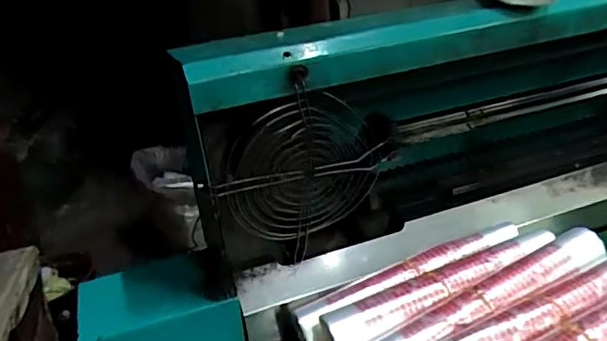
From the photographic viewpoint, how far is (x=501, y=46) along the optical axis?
59.0 cm

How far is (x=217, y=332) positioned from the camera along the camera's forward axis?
1.948 feet

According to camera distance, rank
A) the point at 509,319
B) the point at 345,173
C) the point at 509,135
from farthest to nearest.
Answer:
the point at 509,135 > the point at 345,173 > the point at 509,319

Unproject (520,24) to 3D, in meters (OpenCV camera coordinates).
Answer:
(0.237, -0.159, 0.586)

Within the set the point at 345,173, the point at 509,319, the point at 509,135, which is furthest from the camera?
the point at 509,135

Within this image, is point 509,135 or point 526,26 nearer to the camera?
point 526,26

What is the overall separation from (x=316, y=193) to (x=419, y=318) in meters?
0.166

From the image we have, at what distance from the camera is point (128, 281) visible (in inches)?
24.72

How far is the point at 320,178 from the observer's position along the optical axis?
568mm

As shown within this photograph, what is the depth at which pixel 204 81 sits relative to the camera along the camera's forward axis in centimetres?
48.8

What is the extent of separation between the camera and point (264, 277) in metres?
0.618

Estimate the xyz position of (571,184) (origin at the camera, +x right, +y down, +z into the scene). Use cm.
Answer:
(37.0, 1.9, 73.9)

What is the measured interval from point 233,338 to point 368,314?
0.157 m

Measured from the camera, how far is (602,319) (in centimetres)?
48.4

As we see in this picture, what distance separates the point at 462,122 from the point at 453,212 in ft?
0.404

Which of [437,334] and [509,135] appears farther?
[509,135]

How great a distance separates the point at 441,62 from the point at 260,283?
317mm

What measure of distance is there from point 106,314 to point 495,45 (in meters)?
0.511

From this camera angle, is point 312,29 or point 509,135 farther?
point 509,135

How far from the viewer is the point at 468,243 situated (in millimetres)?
646

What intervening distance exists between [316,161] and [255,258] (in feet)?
0.517

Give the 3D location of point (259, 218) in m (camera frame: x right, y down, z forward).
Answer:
(-0.046, 0.051, 0.568)

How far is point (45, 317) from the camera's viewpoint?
1224mm
